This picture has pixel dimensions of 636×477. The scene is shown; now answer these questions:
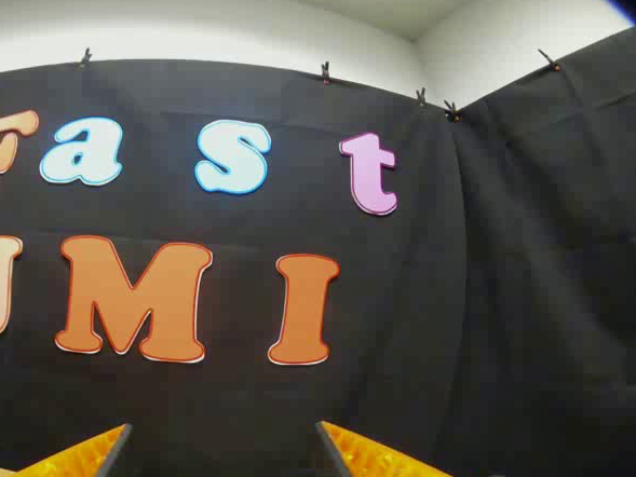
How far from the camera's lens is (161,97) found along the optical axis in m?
0.813

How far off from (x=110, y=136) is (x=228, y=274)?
50.3 cm

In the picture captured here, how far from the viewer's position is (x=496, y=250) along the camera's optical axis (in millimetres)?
934

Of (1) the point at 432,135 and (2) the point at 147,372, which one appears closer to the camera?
(2) the point at 147,372

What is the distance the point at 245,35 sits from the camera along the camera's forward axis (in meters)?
1.066

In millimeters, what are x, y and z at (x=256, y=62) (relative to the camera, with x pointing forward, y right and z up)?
(1041, -160, 685)

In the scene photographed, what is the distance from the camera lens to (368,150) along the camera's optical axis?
967 millimetres

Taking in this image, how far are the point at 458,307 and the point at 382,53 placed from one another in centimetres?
124.3

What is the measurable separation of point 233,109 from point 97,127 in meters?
0.359

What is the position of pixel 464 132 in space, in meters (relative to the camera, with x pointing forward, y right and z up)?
(1.086, 0.516, 0.418)

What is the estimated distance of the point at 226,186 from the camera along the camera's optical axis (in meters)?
0.810

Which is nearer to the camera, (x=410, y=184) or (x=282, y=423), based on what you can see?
(x=282, y=423)

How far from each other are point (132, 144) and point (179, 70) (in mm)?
308

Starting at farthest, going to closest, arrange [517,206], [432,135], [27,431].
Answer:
[432,135], [517,206], [27,431]

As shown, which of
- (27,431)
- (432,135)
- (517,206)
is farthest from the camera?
(432,135)

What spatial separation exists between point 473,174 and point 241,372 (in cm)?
94.2

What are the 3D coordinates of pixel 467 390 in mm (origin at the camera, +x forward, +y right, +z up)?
(869, 458, -464)

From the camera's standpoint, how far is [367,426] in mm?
798

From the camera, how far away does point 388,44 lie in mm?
1425

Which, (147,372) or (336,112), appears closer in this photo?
(147,372)

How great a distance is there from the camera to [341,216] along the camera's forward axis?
0.887m

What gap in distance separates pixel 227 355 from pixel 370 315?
1.200 ft

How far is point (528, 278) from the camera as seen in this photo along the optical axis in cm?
83.2
